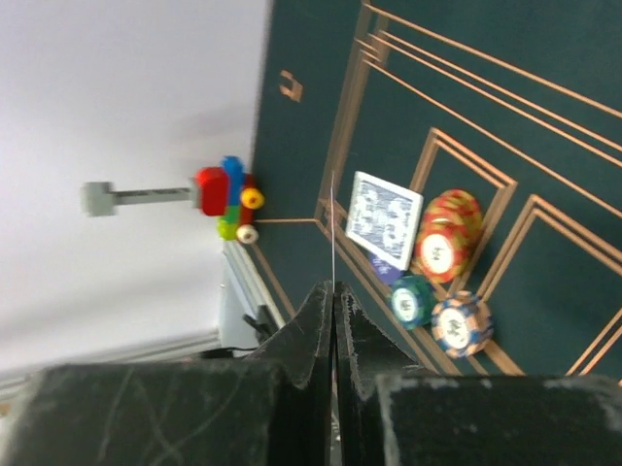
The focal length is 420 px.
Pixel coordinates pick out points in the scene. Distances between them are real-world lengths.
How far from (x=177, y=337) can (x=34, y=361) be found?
24.8 centimetres

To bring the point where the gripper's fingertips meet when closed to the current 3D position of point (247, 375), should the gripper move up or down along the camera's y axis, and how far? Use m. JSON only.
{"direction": "up", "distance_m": 0.017}

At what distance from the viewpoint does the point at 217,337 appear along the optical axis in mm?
933

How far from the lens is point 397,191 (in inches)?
13.32

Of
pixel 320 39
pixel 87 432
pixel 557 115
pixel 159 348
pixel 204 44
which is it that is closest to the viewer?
pixel 87 432

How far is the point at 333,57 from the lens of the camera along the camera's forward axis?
406 mm

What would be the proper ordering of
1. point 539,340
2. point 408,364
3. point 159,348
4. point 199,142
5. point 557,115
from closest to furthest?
point 408,364
point 557,115
point 539,340
point 199,142
point 159,348

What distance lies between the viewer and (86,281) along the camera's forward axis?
28.79 inches

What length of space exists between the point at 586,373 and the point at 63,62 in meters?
0.616

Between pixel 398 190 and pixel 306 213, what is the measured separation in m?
0.174

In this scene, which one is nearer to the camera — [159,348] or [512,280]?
[512,280]

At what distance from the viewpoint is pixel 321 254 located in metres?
0.475

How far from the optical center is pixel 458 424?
0.099ft

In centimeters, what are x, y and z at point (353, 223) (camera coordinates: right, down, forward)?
(4.1, -0.9, 40.1)

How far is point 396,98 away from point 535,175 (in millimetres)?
138

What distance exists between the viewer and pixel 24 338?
2.444 ft

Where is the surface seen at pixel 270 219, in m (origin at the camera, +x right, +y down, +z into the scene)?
(-0.055, -0.018, 0.598)

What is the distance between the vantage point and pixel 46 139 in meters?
0.575

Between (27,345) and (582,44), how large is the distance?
884 mm

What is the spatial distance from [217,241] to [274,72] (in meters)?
0.365

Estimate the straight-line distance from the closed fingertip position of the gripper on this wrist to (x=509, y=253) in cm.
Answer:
15.5

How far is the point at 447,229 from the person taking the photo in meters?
0.266

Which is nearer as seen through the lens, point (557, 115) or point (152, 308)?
point (557, 115)

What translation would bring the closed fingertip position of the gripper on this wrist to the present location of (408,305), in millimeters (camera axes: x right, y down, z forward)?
(68, 28, 176)

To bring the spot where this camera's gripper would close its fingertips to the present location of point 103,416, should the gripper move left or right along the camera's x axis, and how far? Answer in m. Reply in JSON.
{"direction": "left", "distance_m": 0.023}

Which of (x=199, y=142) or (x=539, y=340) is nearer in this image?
(x=539, y=340)

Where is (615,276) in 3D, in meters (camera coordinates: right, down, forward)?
(0.151, 0.021, 0.198)
